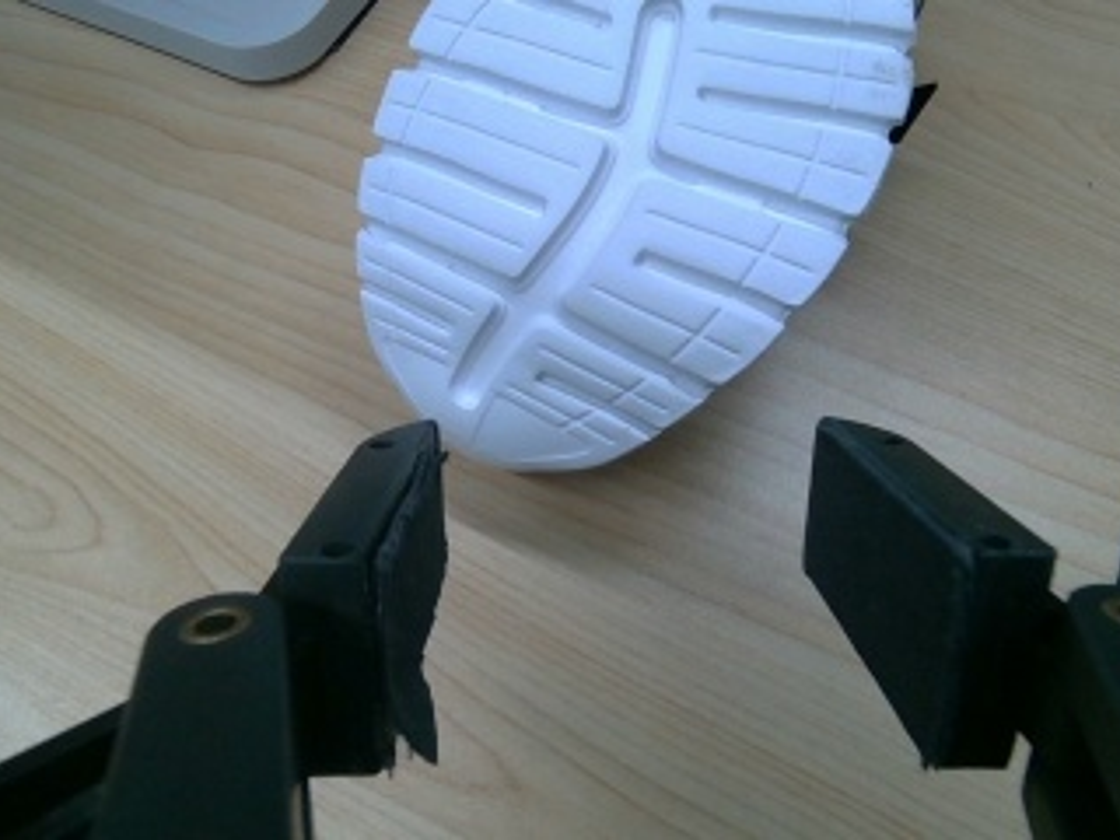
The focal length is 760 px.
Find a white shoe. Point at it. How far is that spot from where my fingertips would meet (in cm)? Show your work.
Where the fingertips would meet: pixel (622, 463), depth ≈ 11.2 cm
White shoe: pixel (621, 176), depth ≈ 14.6 cm
Forward = object depth - fingertip depth = 14.6 - 11.2 = 3.4 cm
Right of the fingertips ≈ 0.3 cm
Down from the fingertips ≈ -5.3 cm
Total distance = √(forward² + right² + down²) = √(3.4² + 0.3² + (-5.3)²) = 6.3 cm
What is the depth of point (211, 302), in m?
0.209
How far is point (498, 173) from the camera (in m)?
0.150
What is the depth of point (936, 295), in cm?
20.4
